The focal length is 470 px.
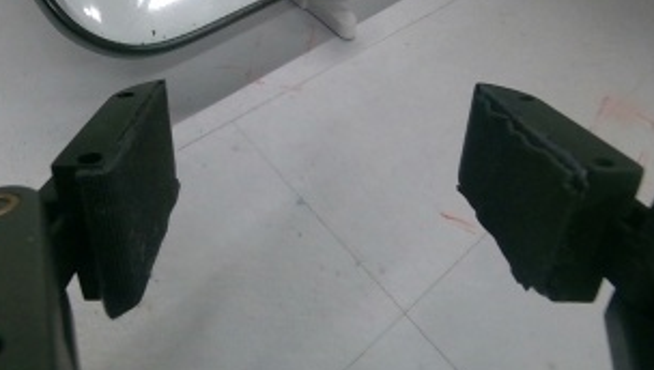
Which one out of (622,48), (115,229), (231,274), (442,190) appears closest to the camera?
(115,229)

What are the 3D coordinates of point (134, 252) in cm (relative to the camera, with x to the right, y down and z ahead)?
(-3.5, 1.2, 8.4)

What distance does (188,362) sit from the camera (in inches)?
5.18

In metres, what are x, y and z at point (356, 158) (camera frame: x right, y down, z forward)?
(0.011, -0.010, 0.180)

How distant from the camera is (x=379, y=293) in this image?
6.08 inches

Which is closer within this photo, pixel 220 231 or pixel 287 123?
pixel 220 231

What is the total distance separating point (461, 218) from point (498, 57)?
0.318 ft

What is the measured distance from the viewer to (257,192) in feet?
0.537

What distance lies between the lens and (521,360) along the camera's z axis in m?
0.153

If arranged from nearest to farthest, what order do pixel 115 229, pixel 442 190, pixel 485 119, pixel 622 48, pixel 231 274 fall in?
pixel 115 229 < pixel 485 119 < pixel 231 274 < pixel 442 190 < pixel 622 48

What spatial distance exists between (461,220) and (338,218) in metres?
0.046

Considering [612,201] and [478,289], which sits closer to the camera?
[612,201]

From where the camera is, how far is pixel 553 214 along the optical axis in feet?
0.276

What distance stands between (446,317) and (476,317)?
0.010 metres

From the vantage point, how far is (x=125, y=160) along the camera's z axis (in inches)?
3.16

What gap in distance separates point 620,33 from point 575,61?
0.045m

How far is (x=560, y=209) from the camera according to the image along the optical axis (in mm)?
83

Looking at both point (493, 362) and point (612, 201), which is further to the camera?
point (493, 362)

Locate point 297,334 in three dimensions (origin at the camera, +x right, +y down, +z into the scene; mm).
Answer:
(-9, 45, 142)

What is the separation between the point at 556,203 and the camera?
8.3 cm

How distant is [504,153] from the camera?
97 millimetres

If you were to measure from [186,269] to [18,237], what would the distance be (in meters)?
0.082

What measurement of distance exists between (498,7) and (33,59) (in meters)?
0.226
